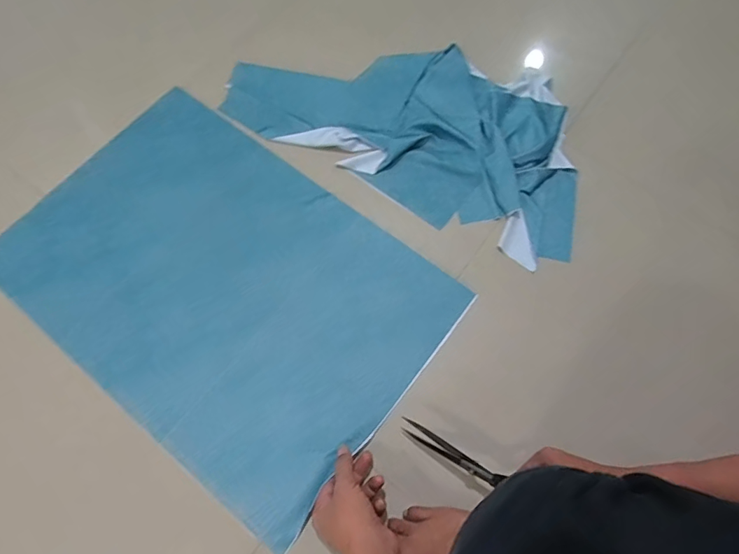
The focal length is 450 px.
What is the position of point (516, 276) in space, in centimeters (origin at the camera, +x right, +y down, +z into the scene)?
(21.9, -0.1, 67.2)

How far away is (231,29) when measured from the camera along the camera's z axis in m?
1.576

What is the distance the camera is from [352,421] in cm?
62.4

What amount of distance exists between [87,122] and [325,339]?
141.1 centimetres

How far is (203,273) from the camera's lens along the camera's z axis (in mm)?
672

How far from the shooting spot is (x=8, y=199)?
1421 millimetres

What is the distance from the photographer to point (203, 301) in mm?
665

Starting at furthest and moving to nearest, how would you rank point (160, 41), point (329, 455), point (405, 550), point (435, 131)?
point (160, 41), point (435, 131), point (329, 455), point (405, 550)

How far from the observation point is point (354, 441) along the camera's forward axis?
24.08 inches

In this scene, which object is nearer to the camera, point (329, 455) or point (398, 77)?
point (329, 455)

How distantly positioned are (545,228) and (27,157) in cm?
162.1

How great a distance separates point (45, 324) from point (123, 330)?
112mm

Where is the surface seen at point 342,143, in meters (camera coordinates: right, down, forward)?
(-0.045, -0.222, 0.752)

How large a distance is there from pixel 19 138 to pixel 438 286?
1533mm

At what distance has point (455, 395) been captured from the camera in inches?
24.51

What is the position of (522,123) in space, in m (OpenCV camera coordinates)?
(0.247, -0.248, 0.729)

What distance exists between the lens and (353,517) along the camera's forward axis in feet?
1.596

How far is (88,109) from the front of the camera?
155.4cm

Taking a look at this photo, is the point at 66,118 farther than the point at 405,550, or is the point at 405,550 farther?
the point at 66,118

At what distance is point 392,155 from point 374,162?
3.2 cm

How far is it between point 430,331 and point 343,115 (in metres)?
0.397

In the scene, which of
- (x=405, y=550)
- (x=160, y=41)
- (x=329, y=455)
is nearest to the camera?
(x=405, y=550)
